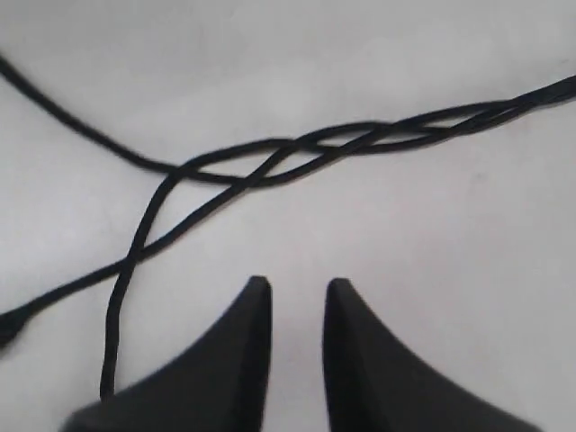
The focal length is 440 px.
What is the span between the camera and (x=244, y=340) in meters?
0.083

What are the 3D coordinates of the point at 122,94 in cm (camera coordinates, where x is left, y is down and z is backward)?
(9.8, -6.1, -26.5)

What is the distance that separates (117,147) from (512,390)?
0.310m

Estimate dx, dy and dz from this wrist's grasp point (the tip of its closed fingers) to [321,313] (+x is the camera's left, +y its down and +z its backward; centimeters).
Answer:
(-2.1, 4.0, -16.3)

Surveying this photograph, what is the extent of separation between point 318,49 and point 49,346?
0.243 m

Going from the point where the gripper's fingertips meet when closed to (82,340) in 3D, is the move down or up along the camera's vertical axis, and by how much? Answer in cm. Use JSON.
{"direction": "down", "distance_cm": 4.4}

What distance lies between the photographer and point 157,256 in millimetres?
260

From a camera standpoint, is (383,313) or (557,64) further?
(557,64)

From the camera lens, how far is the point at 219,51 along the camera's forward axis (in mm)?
286

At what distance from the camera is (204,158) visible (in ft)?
0.889

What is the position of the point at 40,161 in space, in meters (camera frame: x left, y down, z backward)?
(0.137, -0.020, -0.248)

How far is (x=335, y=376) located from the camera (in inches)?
3.85

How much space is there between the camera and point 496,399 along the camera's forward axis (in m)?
0.310

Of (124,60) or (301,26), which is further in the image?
(301,26)

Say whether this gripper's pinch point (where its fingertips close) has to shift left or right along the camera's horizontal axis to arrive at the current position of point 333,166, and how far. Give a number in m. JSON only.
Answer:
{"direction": "right", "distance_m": 0.030}

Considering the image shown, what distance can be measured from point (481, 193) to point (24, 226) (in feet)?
0.986

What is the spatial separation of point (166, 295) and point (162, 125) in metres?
0.101

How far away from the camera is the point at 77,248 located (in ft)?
0.813

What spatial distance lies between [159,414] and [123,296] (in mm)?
212

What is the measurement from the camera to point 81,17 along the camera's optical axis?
26.3 centimetres

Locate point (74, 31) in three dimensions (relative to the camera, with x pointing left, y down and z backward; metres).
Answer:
(0.124, -0.097, -0.261)

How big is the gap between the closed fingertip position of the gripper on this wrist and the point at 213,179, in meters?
0.164

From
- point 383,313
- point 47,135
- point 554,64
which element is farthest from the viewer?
point 554,64

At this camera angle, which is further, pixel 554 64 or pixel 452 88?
pixel 554 64

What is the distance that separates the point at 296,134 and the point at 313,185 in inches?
1.41

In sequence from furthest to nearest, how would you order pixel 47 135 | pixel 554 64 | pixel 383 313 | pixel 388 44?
pixel 554 64
pixel 388 44
pixel 383 313
pixel 47 135

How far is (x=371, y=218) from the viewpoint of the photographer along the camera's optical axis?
0.995 feet
